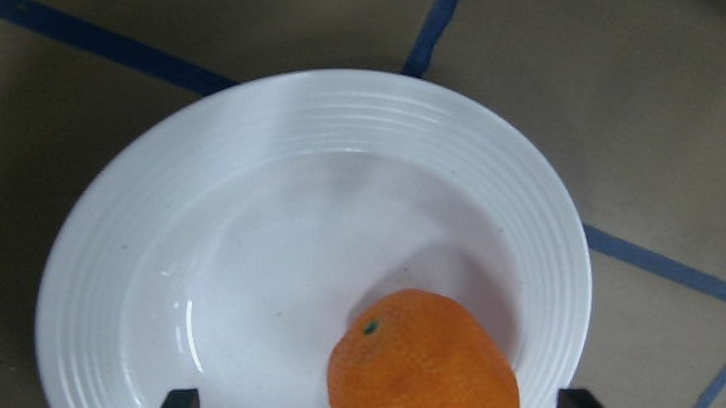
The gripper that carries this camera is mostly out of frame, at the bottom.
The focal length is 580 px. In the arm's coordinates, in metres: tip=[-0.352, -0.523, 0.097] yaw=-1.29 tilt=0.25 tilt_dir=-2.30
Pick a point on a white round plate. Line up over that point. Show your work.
White round plate: pixel (214, 264)
Spot straight below the gripper: (328, 263)
Offset right in the picture ≈ -0.047 m
Offset up in the picture ≈ 0.007 m
Picture right, in the arm's axes = (cos(yaw), sin(yaw)) = (cos(-1.29), sin(-1.29)) = (0.277, -0.961)
Picture up, in the arm's axes = (-sin(yaw), cos(yaw)) = (0.961, 0.277)
Move = offset right * picture right + offset up * picture up = -0.047 * (0.277, -0.961) + 0.007 * (0.961, 0.277) = (-0.006, 0.047) m
Target = tip + move = (-0.352, -0.523) + (-0.006, 0.047) = (-0.358, -0.476) m
Length of the move = sqrt((-0.006)^2 + 0.047^2) = 0.047 m
Lined up before moving (within 0.02 m)? 0.047 >= 0.02, so no
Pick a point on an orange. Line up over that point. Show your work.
Orange: pixel (422, 388)
Spot straight below the gripper: (328, 263)
Offset right in the picture ≈ 0.026 m
Offset up in the picture ≈ -0.024 m
Picture right, in the arm's axes = (cos(yaw), sin(yaw)) = (cos(-1.29), sin(-1.29)) = (0.277, -0.961)
Picture up, in the arm's axes = (-sin(yaw), cos(yaw)) = (0.961, 0.277)
Move = offset right * picture right + offset up * picture up = 0.026 * (0.277, -0.961) + (-0.024) * (0.961, 0.277) = (-0.016, -0.032) m
Target = tip + move = (-0.352, -0.523) + (-0.016, -0.032) = (-0.368, -0.555) m
Length of the move = sqrt((-0.016)^2 + (-0.032)^2) = 0.036 m
Lined up before moving (within 0.02 m)? 0.036 >= 0.02, so no
